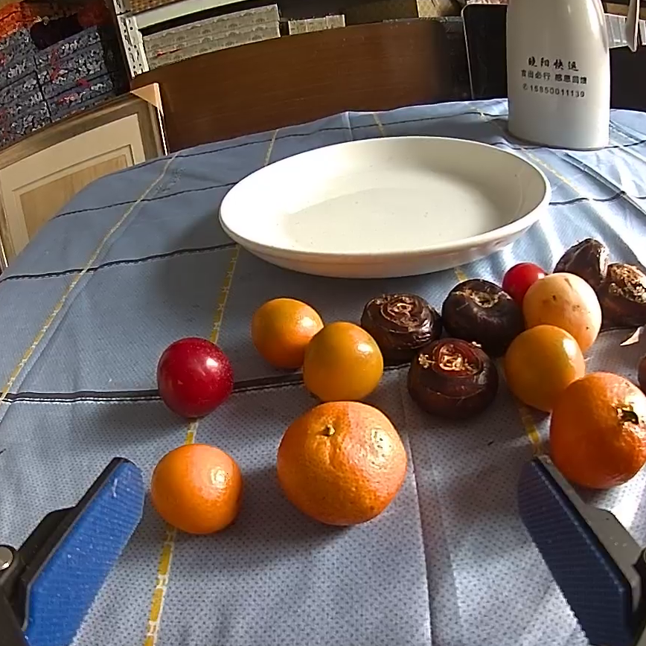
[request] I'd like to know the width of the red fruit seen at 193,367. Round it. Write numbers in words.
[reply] Four centimetres.
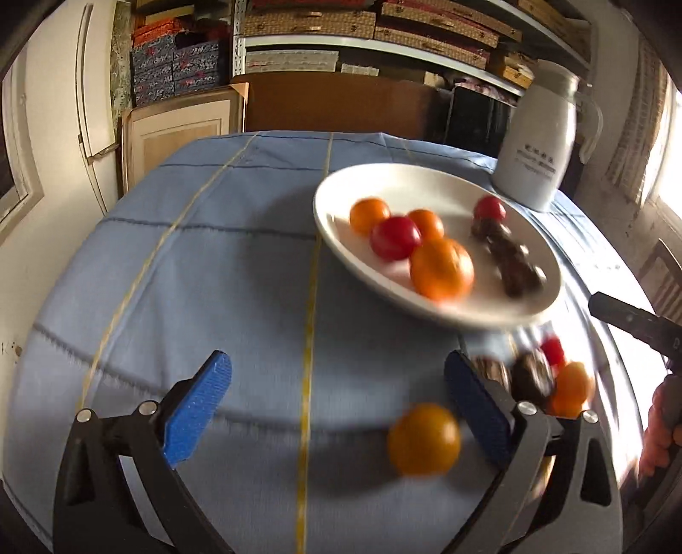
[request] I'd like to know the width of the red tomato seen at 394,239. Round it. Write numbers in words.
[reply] Four centimetres.
